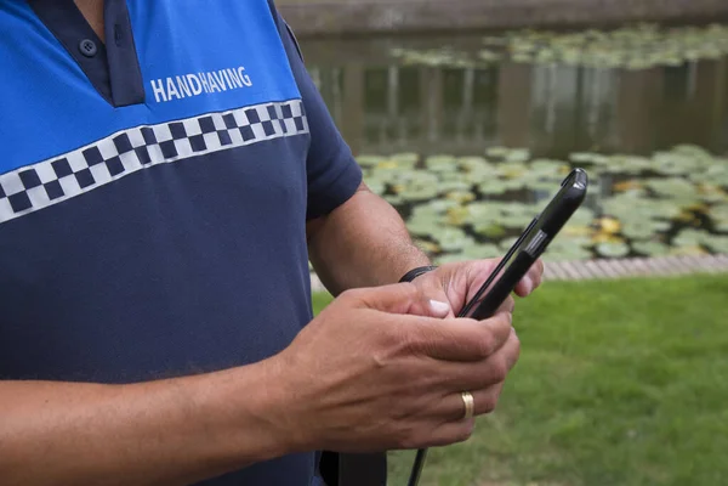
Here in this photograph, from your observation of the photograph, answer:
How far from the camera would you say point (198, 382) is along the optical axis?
85 centimetres

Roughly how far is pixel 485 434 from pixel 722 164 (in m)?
3.22

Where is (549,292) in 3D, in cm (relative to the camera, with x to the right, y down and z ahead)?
(69, 18, 304)

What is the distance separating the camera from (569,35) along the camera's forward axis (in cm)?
894

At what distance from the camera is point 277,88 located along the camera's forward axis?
1163 millimetres

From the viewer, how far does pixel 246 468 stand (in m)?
1.06

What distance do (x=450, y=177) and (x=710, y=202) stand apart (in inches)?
53.5

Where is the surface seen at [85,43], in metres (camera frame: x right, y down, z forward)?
(-0.33, -0.24, 0.98)

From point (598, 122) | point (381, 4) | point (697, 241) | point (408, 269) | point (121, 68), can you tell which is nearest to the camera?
point (121, 68)

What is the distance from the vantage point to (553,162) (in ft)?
16.1

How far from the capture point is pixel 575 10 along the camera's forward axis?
958 centimetres

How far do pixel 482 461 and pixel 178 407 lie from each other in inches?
58.3

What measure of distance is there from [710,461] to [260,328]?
60.4 inches

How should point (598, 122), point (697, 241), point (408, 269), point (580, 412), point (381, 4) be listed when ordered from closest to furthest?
point (408, 269), point (580, 412), point (697, 241), point (598, 122), point (381, 4)

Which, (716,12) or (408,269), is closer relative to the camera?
(408,269)

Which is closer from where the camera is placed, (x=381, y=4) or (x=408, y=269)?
(x=408, y=269)

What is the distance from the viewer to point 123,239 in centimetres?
94

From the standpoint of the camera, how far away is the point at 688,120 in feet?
19.7

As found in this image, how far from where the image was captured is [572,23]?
9.57m

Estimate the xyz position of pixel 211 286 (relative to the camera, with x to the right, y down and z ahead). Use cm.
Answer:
(-19, 5, 100)

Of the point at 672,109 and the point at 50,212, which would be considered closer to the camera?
the point at 50,212

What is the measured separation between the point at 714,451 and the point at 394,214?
1.30 m

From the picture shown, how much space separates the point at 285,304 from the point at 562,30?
8.90 m
